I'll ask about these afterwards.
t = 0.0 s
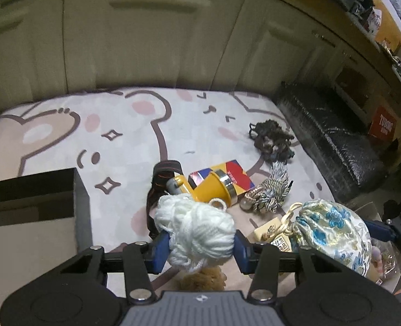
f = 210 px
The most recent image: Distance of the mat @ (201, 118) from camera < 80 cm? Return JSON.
{"result": true}
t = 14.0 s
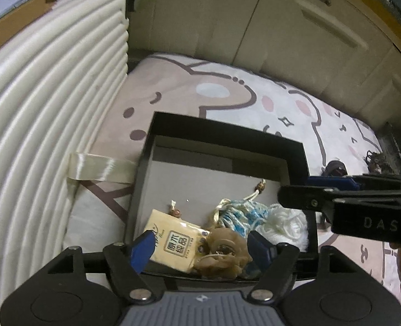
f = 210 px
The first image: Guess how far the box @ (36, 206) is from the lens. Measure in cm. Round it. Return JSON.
{"result_cm": 21}
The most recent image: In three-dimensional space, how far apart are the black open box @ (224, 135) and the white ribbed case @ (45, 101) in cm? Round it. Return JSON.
{"result_cm": 21}
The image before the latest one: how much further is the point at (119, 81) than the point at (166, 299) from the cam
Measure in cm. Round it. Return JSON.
{"result_cm": 36}
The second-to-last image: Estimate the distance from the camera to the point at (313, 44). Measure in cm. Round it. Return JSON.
{"result_cm": 45}
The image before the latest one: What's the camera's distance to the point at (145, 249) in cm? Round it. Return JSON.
{"result_cm": 10}
